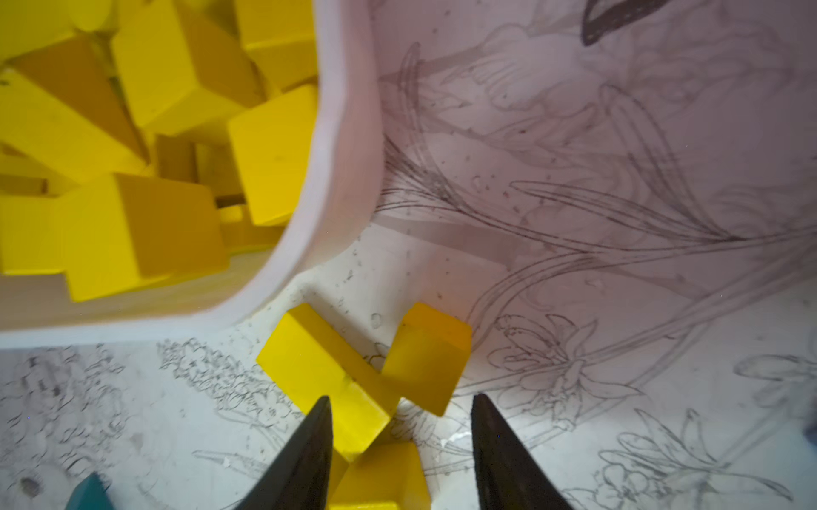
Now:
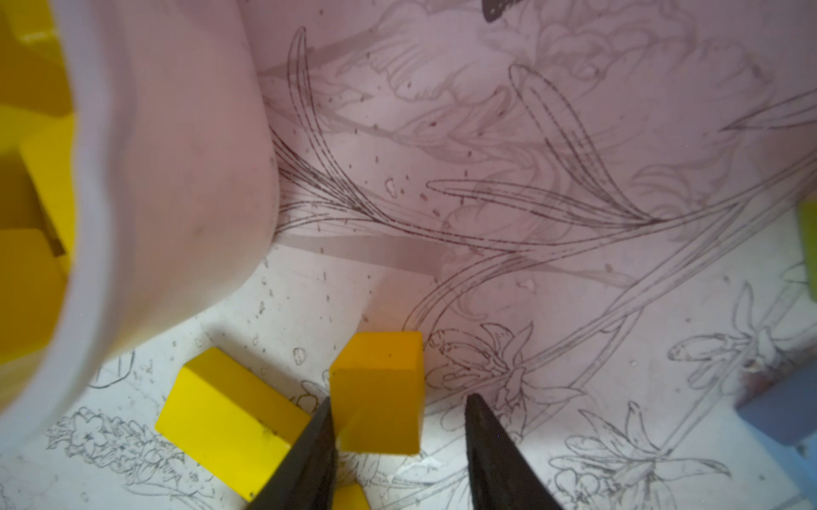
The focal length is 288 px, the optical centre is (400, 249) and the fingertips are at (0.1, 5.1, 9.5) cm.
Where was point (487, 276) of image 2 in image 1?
[557, 271]
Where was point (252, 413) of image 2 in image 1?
[337, 360]
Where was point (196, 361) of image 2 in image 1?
[294, 311]
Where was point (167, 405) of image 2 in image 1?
[267, 344]
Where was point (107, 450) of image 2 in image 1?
[206, 377]
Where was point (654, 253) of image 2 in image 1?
[729, 269]
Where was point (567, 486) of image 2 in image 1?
[615, 481]
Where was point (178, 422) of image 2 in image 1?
[276, 358]
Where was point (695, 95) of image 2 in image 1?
[788, 124]
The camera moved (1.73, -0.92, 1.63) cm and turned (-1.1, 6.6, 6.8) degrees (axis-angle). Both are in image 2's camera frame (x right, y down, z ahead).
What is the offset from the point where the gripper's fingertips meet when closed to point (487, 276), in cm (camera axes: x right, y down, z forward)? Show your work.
In image 1: (557, 271)
Lens distortion: small
Without the rotation = (557, 271) rotated by (1.1, -6.6, -6.8) degrees = (517, 249)
Disparity in x = 517 − 487 = 30 px
Pixels from centre = 517 − 400 = 117 px
Depth = (focal length × move right − pixels from centre × move ahead) ÷ disparity = (288 × 1.73 − 117 × 1.63) ÷ 30 = (498.24 − 190.71) ÷ 30 = 307.53 ÷ 30 = 10.3 cm
Right of the camera = (x − centre x) × depth ÷ focal length = (487 − 400) × 10.3 ÷ 288 = 3.1 cm
Down from the camera = (y − centre y) × depth ÷ focal length = (276 − 249) × 10.3 ÷ 288 = 1.0 cm
Offset = (right, down, depth) − fingertips = (3.1, 1.0, 10.3) − (0.1, 5.1, 9.5) = (3.0, -4.1, 0.8) cm
Between the fingers? no
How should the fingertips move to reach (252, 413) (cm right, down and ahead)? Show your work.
In image 1: (337, 360)
Lens distortion: small
Without the rotation = (337, 360) rotated by (1.1, -6.6, -6.8) degrees = (316, 366)
Disparity in x = 316 − 252 = 64 px
Pixels from centre = 316 − 400 = -84 px
Depth = (focal length × move right − pixels from centre × move ahead) ÷ disparity = (288 × 1.73 − (-84) × 1.63) ÷ 64 = (498.24 − (-136.92)) ÷ 64 = 635.16 ÷ 64 = 9.9 cm
Right of the camera ≈ -5.1 cm
Down from the camera ≈ 5.3 cm
Offset = (right, down, depth) − fingertips = (-5.1, 5.3, 9.9) − (0.1, 5.1, 9.5) = (-5.2, 0.2, 0.4) cm
Between the fingers? no
